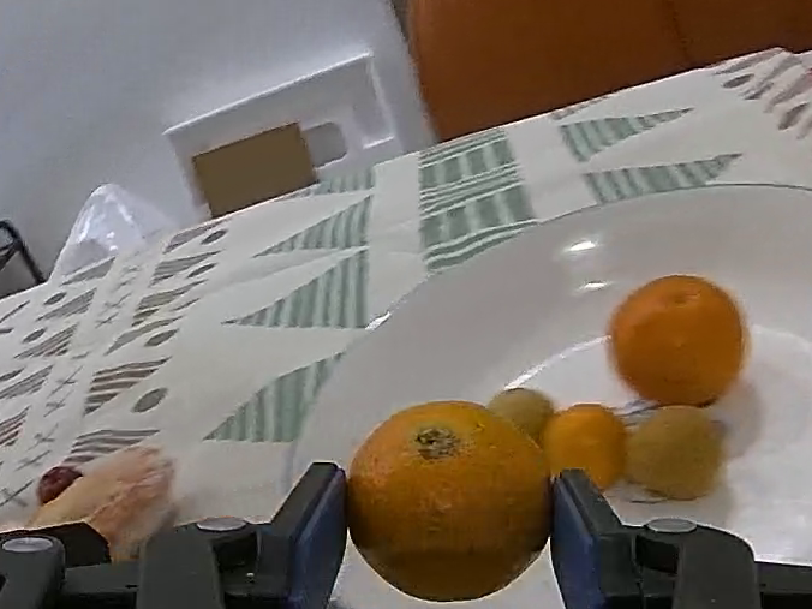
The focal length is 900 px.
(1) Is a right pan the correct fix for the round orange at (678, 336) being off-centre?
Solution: yes
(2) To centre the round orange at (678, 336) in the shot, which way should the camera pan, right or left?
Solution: right
